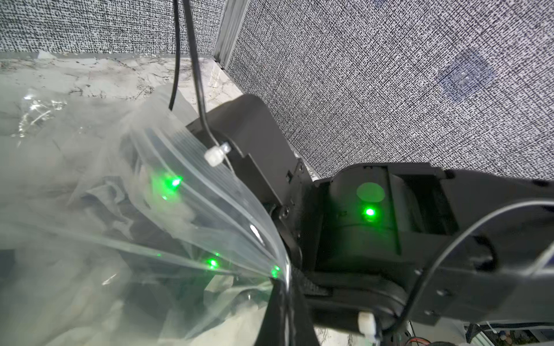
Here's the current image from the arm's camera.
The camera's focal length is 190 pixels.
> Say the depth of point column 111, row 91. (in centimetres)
32.0 cm
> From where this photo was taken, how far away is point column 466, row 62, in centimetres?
34.4 cm
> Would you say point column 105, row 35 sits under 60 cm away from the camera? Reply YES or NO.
YES
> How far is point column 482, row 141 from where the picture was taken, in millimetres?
377 mm
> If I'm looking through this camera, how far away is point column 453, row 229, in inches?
3.4 in
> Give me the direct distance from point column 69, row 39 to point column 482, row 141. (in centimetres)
76.8 cm
